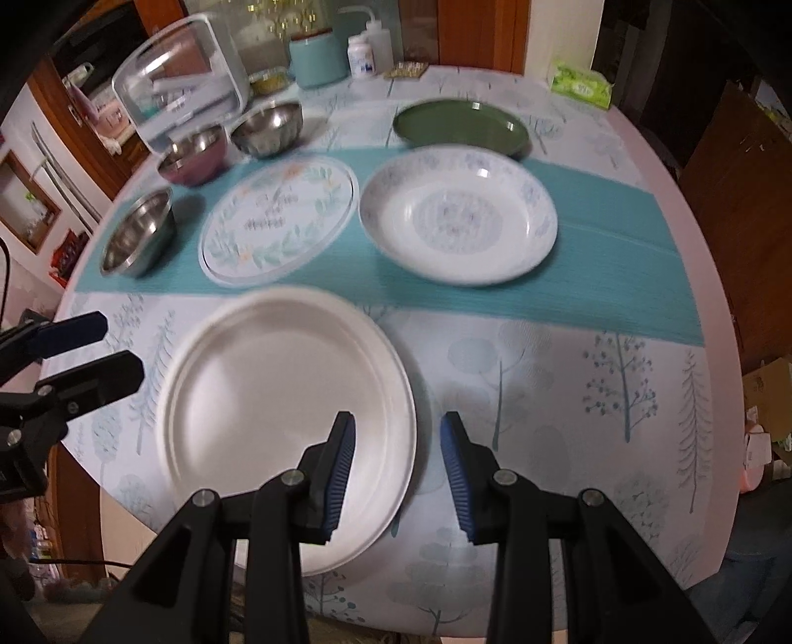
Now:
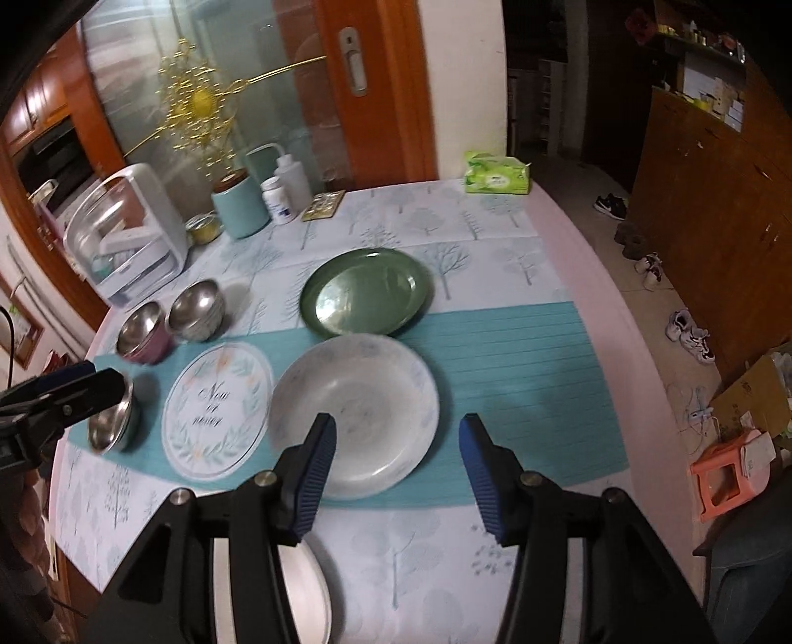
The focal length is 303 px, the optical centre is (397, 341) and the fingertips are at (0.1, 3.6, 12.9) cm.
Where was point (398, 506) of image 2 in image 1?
[508, 314]
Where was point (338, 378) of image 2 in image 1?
[440, 183]
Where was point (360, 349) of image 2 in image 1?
[467, 163]
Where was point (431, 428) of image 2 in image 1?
[548, 237]
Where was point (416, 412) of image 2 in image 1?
[530, 223]
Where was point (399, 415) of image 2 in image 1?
[510, 224]
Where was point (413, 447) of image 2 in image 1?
[527, 252]
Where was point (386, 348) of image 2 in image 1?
[496, 165]
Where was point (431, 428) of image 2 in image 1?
[549, 237]
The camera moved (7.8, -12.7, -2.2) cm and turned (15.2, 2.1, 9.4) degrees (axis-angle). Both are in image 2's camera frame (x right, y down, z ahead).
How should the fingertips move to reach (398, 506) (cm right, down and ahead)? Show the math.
Match in image 1: (508, 314)
Lens distortion: too large to triangulate
Depth ≈ 25.3 cm
Right of the camera ≈ 0.1 cm
Down from the camera ≈ 15.4 cm
Offset = (right, down, depth) - fingertips = (0.1, 15.4, 25.3) - (0.1, 3.6, 12.9) = (0.0, 11.8, 12.4) cm
Between the fingers? no
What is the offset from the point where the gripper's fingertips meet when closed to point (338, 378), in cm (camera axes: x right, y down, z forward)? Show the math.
Match in image 1: (440, 183)
Lens distortion: too large to triangulate
Depth ≈ 33.3 cm
Right of the camera = (x - centre x) × depth / focal length = (338 - 397) × 33.3 / 303 = -6.5 cm
Down from the camera = (y - centre y) × depth / focal length = (378 - 341) × 33.3 / 303 = 4.1 cm
Offset = (right, down, depth) - fingertips = (-6.5, 4.1, 33.3) - (0.1, 3.6, 12.9) = (-6.6, 0.5, 20.4) cm
Between the fingers? no
